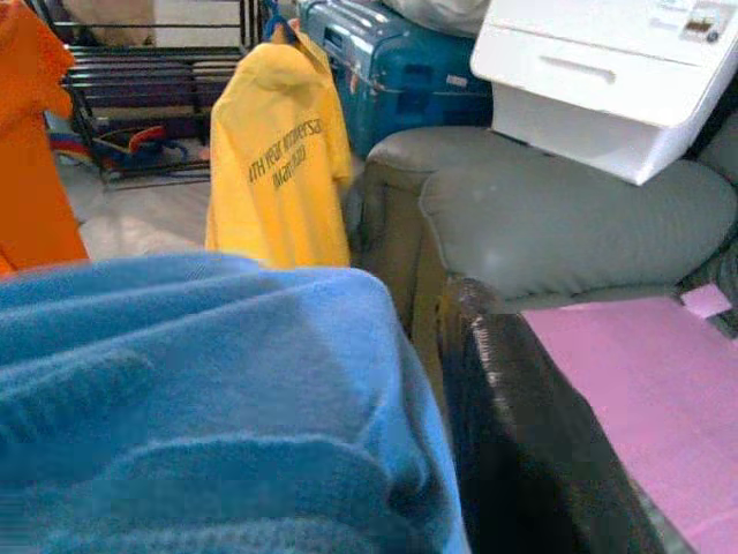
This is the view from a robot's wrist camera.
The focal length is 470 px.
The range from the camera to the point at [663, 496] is 0.496 metres.
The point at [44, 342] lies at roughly 0.075 metres from the camera.
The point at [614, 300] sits 0.732 metres from the camera.
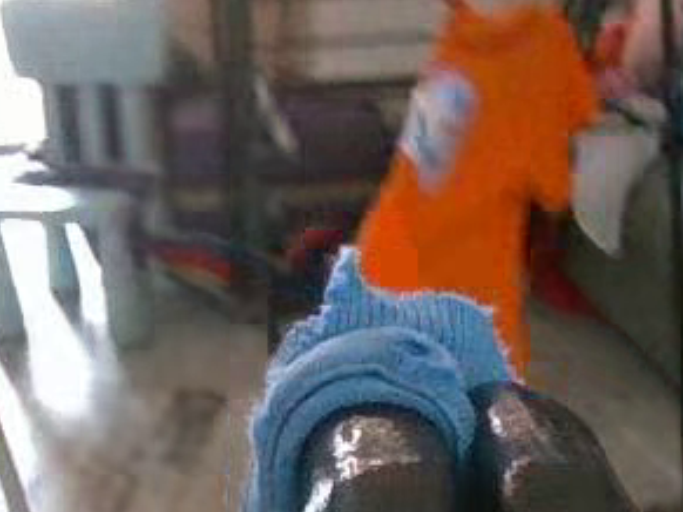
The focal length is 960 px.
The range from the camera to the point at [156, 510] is 1.290 metres.
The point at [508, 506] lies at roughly 0.069 metres from the camera.
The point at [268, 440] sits 0.094 metres from the camera.
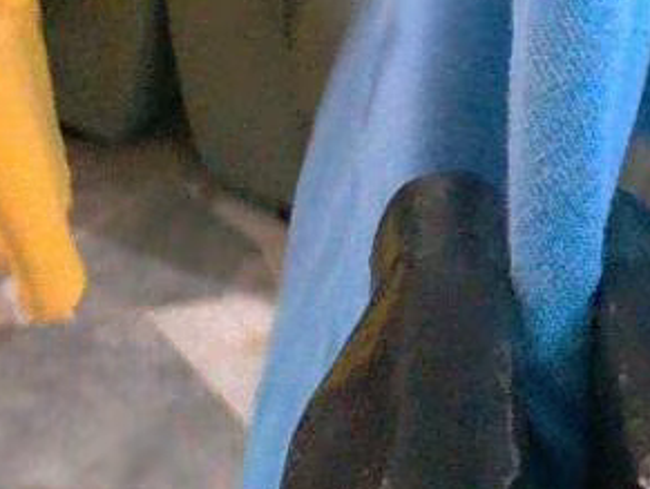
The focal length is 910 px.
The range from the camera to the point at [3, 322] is 1.028 metres.
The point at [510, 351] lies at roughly 0.063 metres from the camera.
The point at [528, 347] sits 0.068 metres from the camera.
